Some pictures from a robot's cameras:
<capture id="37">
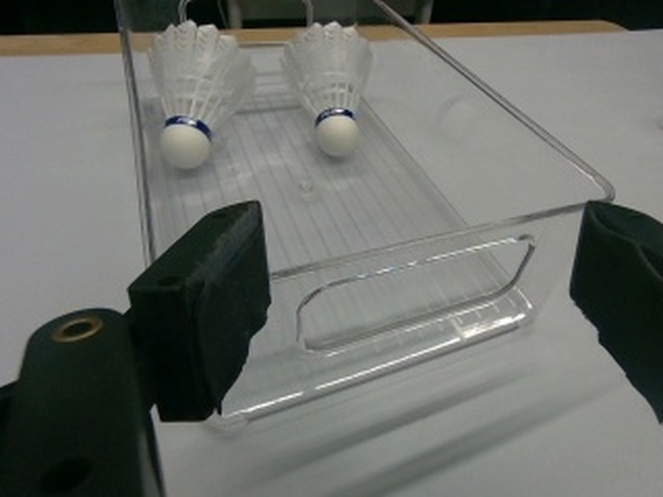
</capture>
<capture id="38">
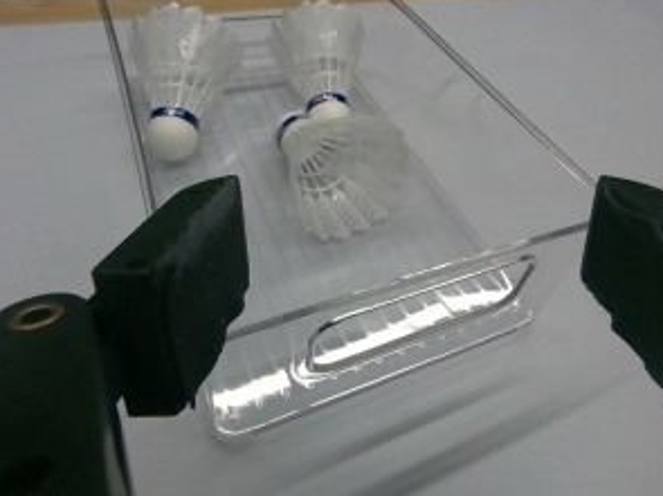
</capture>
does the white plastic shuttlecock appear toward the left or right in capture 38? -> left
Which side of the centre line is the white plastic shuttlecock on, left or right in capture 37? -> left
